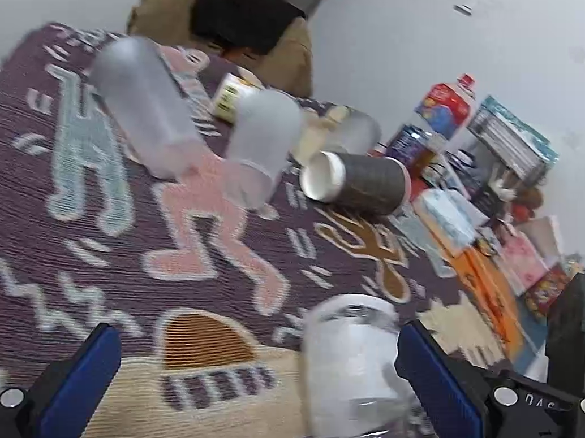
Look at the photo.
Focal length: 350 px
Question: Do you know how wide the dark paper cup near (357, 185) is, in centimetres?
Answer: Roughly 7.5 centimetres

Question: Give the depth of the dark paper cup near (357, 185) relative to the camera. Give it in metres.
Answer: Roughly 0.420 metres

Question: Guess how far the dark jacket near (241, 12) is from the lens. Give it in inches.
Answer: Roughly 36.0 inches

